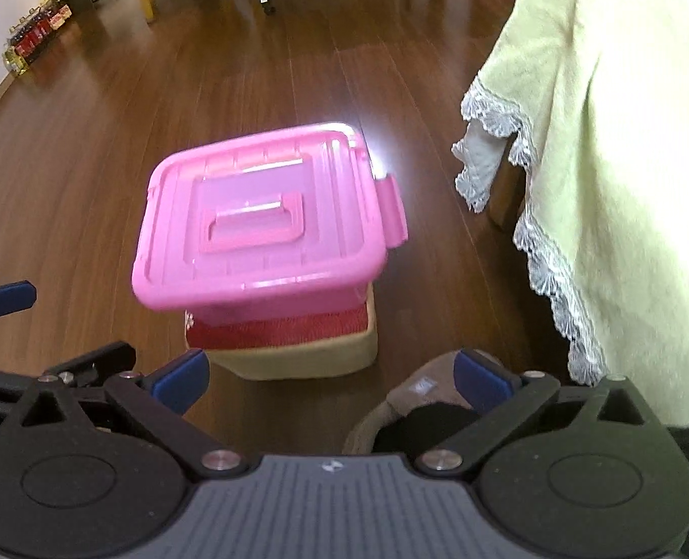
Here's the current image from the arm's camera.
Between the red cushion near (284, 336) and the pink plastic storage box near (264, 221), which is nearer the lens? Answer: pink plastic storage box
